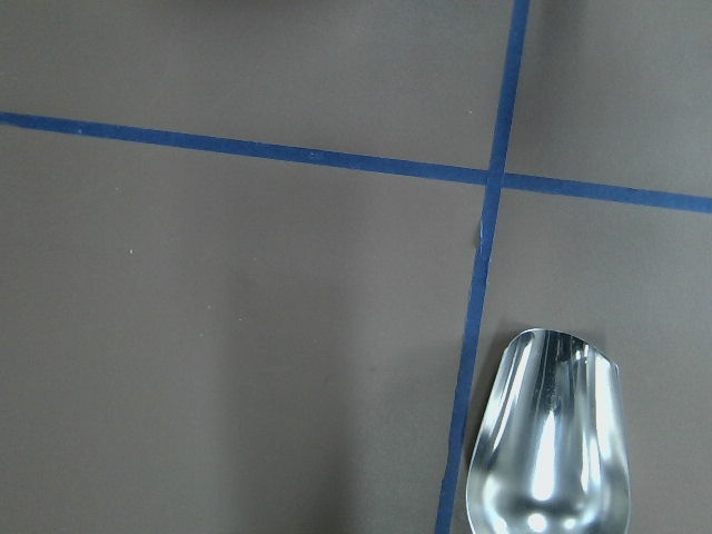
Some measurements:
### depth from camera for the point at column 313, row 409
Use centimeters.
Approximately 35.5 cm

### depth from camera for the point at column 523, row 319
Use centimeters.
Approximately 34.3 cm

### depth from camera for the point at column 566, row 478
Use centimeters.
Approximately 32.4 cm

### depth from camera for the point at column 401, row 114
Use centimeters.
Approximately 34.3 cm

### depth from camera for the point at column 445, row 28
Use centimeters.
Approximately 33.9 cm

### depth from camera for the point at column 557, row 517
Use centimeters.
Approximately 32.4 cm

